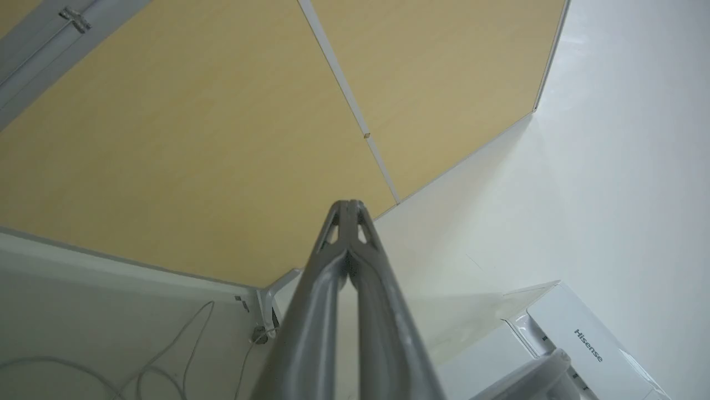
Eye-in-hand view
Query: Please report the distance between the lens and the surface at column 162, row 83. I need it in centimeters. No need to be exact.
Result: Estimated at 47 cm.
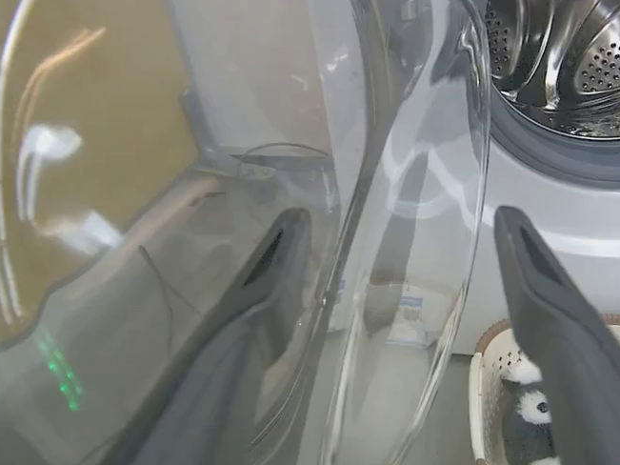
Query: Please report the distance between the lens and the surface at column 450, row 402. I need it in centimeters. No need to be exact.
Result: Estimated at 63 cm.
